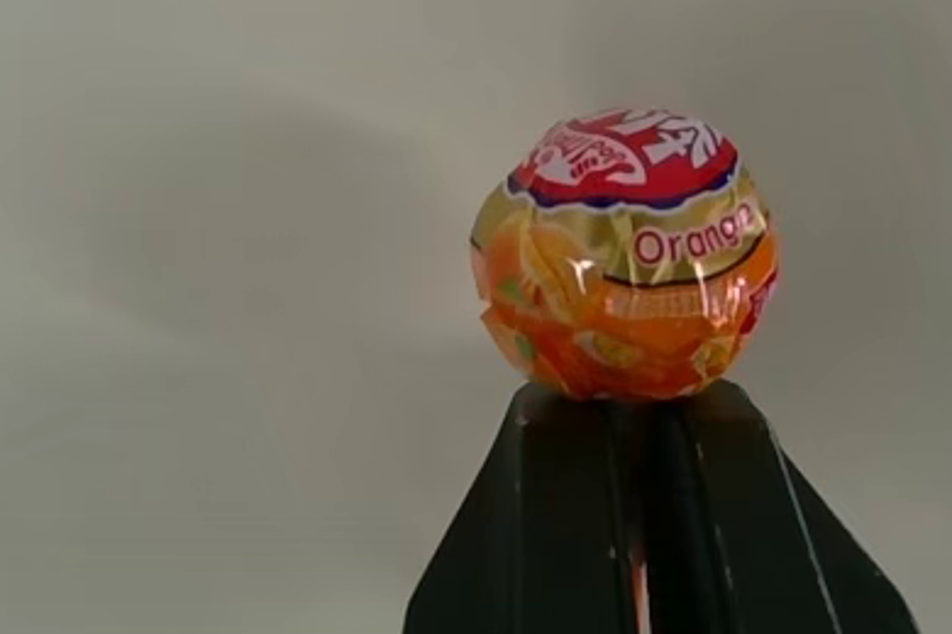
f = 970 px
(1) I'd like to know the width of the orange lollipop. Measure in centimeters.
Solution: Maybe 2.7 cm.
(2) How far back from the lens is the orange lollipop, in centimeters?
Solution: The orange lollipop sits about 7.9 cm away.
